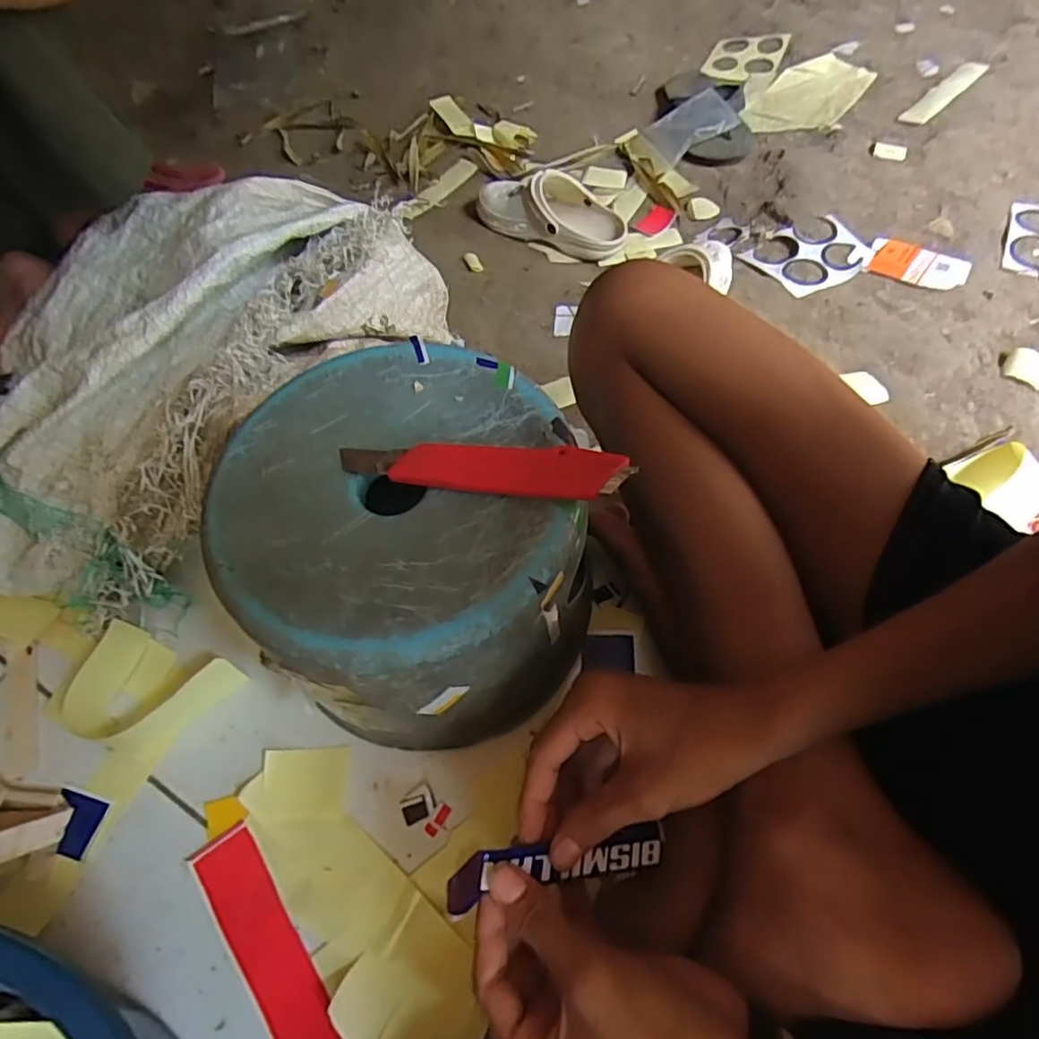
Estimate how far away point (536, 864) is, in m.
0.325
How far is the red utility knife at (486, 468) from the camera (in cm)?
36.3
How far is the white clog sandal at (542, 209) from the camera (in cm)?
94.0
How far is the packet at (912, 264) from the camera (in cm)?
79.2
